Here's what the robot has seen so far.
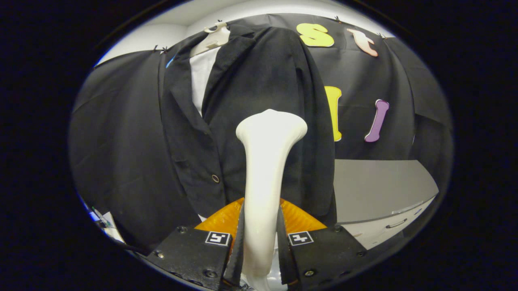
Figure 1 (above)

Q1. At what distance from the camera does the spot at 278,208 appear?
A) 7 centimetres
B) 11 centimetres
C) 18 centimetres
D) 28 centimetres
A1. B

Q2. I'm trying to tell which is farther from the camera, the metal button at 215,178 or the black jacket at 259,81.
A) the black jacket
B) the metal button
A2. B

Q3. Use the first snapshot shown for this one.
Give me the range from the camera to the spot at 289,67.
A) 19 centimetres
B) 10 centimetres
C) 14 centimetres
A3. A

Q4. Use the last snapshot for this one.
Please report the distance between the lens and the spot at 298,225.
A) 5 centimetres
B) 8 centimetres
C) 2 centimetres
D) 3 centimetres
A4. B

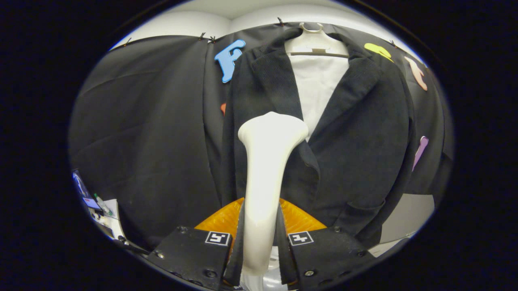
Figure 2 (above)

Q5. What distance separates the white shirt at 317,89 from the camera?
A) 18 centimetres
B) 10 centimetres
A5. A

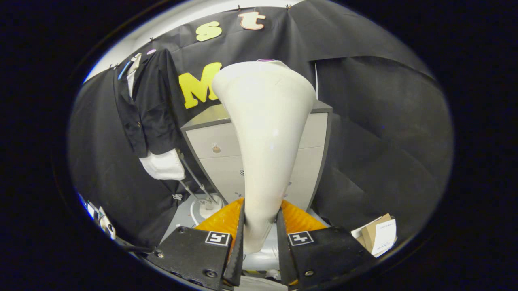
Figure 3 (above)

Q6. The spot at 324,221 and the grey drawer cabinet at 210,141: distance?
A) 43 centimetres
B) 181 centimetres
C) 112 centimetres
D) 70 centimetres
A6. C

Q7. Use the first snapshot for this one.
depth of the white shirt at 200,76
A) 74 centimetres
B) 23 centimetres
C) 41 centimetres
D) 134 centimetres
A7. B

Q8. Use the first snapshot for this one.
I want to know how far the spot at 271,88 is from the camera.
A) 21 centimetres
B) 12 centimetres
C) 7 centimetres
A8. A

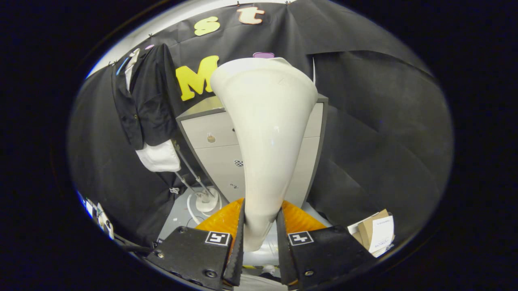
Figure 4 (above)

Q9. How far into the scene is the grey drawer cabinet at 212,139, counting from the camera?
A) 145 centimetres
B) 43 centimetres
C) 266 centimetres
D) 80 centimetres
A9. B

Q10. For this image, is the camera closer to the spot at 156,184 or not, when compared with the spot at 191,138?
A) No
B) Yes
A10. A

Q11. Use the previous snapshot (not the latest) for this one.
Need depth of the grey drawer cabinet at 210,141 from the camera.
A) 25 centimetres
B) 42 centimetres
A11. B

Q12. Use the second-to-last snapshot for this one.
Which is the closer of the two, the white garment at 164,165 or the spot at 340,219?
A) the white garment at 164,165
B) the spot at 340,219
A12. A

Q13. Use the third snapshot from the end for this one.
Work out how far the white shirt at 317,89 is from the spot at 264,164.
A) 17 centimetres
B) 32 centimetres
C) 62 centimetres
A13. A

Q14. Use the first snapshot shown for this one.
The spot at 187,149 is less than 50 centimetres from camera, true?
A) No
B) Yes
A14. B

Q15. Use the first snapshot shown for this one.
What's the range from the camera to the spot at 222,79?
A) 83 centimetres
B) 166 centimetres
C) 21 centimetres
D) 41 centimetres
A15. C

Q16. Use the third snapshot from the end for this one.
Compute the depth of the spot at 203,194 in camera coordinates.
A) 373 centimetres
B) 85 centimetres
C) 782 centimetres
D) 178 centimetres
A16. B

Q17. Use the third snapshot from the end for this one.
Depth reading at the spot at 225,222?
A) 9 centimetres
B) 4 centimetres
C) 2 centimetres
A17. A

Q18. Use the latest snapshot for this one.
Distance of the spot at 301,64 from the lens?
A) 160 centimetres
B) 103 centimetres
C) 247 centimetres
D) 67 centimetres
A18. D

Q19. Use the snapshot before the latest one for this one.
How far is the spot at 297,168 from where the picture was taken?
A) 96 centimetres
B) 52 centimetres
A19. B

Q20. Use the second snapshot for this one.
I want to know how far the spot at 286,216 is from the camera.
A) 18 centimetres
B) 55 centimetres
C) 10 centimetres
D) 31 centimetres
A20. C

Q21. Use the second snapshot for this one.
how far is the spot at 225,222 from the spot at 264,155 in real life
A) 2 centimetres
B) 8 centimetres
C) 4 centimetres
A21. B

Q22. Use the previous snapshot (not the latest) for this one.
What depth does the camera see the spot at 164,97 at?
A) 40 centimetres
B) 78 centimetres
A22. A

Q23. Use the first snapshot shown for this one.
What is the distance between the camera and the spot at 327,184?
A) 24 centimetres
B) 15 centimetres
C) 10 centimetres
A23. A

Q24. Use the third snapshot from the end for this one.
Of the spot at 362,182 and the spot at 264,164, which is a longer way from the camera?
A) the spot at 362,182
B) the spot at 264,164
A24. A

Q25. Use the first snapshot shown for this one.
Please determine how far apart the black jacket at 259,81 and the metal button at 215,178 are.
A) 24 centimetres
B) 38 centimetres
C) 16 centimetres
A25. A

